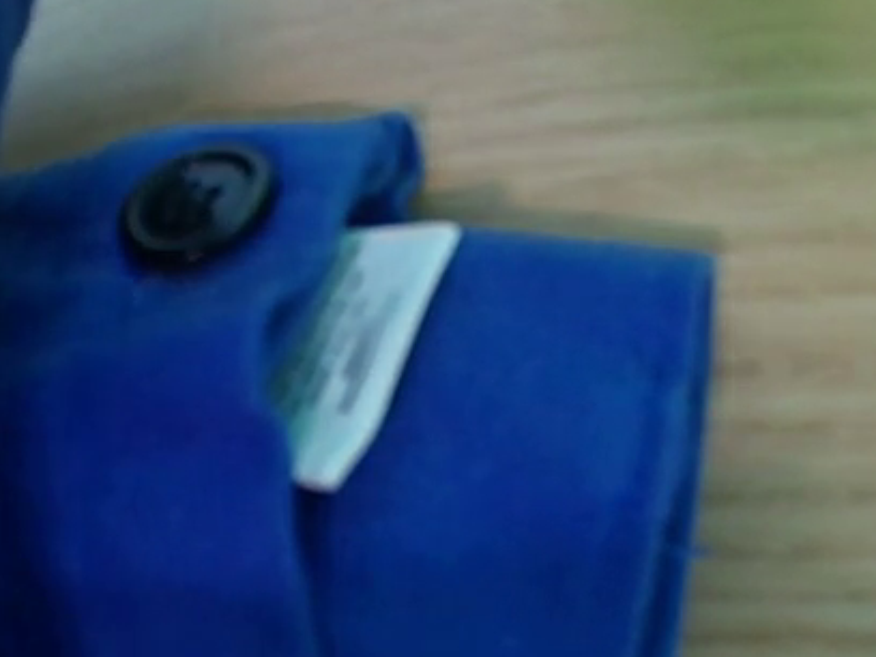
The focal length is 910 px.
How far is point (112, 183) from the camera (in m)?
0.116
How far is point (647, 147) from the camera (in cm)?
10.2
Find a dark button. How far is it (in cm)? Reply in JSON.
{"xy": [198, 205], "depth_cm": 10.8}
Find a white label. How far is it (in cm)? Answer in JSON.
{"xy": [357, 344], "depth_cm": 10.3}
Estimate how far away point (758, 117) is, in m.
0.096
